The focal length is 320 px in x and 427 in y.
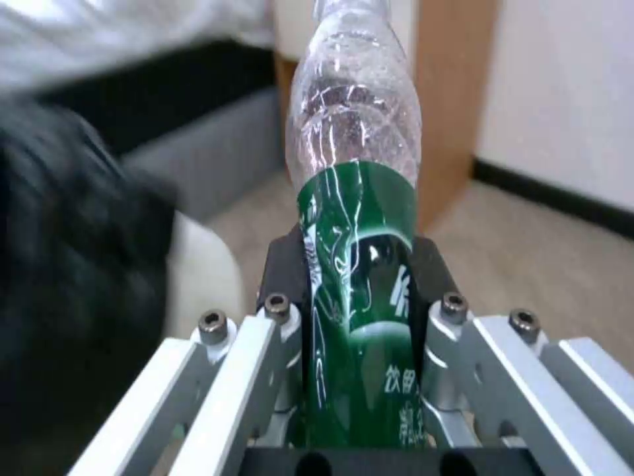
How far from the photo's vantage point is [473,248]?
0.703m

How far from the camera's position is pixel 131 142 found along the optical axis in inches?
27.21

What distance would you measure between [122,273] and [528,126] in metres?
0.830

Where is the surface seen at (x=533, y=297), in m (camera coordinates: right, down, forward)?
(0.406, 0.081, 0.599)

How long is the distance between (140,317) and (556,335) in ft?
2.044

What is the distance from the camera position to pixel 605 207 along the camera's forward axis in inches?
27.11

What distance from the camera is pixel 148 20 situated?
0.578 meters

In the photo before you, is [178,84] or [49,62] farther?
[178,84]

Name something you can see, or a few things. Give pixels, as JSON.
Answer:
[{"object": "green label", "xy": [356, 310]}]

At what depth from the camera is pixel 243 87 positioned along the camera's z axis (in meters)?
0.851

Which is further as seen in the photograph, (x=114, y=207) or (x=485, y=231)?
(x=485, y=231)

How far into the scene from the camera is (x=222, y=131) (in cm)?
80.0

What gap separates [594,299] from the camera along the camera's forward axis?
0.582m

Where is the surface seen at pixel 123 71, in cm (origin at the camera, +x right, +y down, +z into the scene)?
(-38.9, -25.4, 64.2)

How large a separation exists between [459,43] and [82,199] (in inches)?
24.68

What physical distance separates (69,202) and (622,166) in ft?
2.972

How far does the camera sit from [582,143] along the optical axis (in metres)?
0.677

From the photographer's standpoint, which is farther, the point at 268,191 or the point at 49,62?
the point at 268,191
